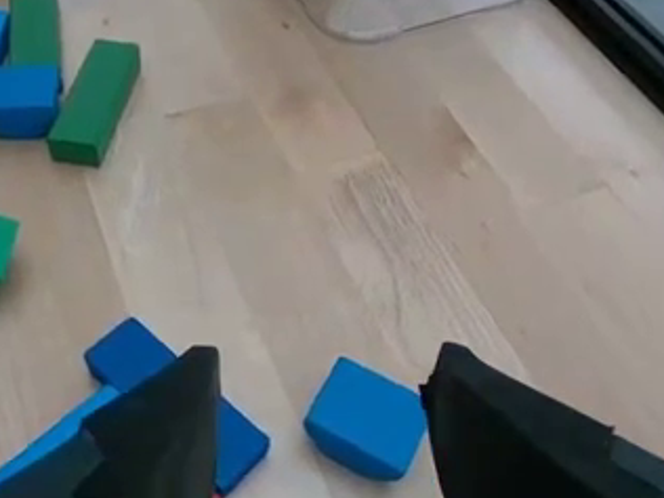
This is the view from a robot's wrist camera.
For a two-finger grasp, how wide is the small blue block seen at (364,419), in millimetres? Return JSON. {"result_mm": 39}
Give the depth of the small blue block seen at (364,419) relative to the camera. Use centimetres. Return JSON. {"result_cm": 23.5}
